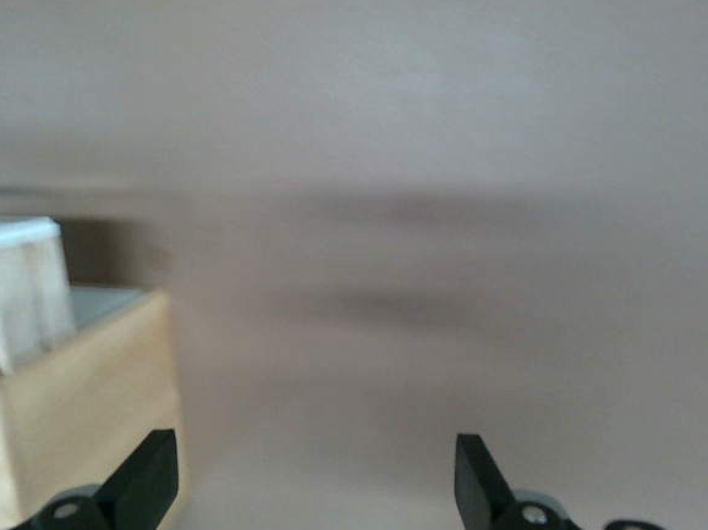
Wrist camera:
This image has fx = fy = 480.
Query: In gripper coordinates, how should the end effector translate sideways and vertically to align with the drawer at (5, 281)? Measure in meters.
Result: Go 0.233 m to the left and 0.032 m up.
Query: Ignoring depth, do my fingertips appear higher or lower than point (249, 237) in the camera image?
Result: The fingertips are lower in the camera image.
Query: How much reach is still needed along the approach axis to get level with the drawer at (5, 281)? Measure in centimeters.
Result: It's 17.5 cm.
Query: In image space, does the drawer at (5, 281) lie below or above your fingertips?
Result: In the shot, the drawer at (5, 281) is above the fingertips.
